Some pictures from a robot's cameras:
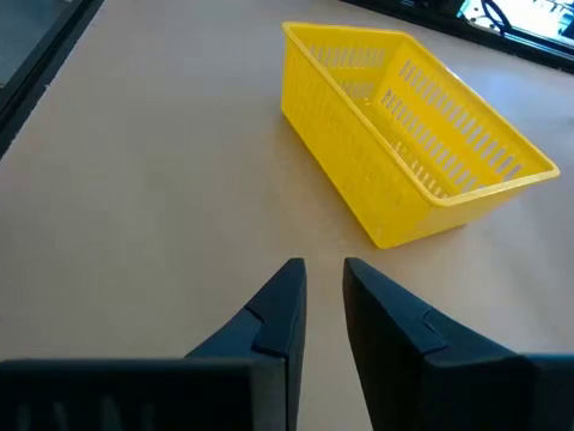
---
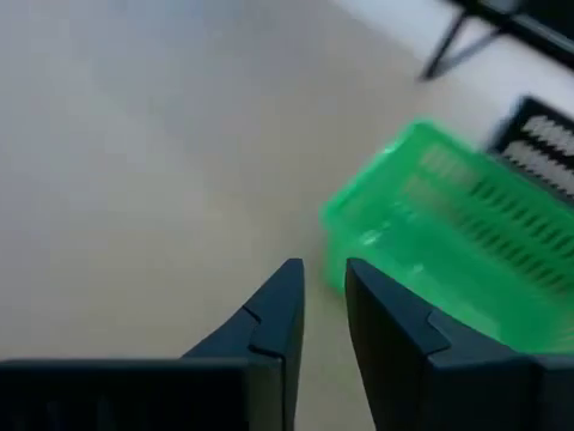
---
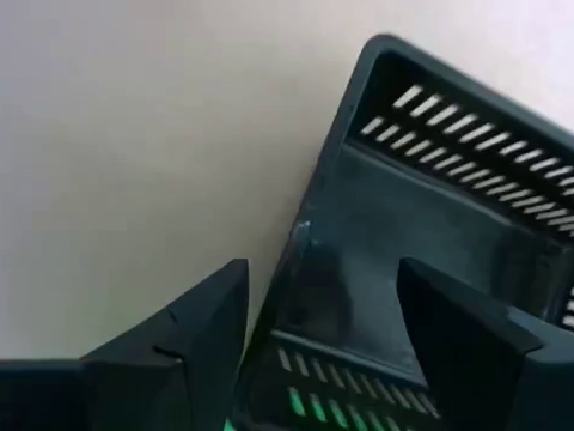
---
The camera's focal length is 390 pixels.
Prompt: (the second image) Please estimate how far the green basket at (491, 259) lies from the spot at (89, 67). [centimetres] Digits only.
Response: 32.0

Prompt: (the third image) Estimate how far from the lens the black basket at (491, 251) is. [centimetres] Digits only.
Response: 17.6

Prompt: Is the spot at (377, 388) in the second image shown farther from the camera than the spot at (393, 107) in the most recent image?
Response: no

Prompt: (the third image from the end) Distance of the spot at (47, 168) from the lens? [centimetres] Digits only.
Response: 19.2

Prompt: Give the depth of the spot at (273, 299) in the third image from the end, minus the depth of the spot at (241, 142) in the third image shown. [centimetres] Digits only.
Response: -7.7

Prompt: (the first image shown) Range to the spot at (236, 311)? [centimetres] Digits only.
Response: 17.0

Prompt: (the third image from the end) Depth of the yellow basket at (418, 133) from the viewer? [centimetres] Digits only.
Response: 28.4

